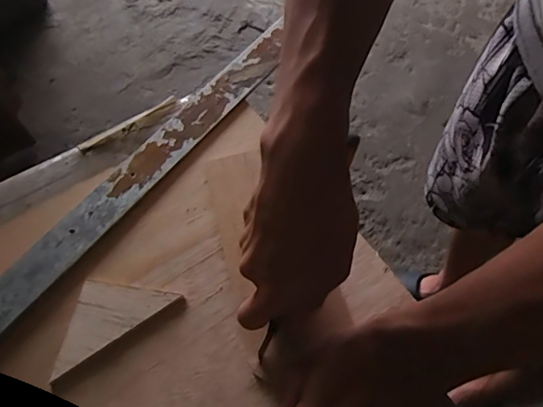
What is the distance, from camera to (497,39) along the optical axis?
455mm

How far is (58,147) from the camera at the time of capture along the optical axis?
4.365ft

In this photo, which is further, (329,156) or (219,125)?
(219,125)

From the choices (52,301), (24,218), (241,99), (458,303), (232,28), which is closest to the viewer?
(458,303)

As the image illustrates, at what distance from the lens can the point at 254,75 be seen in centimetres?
45.7

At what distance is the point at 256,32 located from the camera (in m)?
1.608

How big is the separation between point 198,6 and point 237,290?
58.56 inches

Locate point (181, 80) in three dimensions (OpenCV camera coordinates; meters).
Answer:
(-0.282, -0.387, 1.496)

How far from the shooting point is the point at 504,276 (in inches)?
9.05

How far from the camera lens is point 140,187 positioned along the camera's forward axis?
15.73 inches

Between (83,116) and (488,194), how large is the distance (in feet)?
4.022

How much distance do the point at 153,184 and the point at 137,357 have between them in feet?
0.461

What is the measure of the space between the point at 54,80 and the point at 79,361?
137.6cm

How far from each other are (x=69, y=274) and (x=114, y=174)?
0.093 m

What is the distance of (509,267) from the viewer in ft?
0.753

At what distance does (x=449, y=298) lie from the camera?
259 mm

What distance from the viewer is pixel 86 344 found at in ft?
1.121

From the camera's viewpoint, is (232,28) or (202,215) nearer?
(202,215)

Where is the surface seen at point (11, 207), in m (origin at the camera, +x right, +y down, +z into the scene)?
(-0.223, 0.004, 0.410)

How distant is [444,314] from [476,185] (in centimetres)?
31.5

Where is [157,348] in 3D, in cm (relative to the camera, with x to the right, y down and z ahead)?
(-8.2, 10.4, 34.3)

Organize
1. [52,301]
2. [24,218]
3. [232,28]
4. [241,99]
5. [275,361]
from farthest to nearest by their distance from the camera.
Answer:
[232,28]
[241,99]
[24,218]
[52,301]
[275,361]

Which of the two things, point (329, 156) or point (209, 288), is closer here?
point (329, 156)
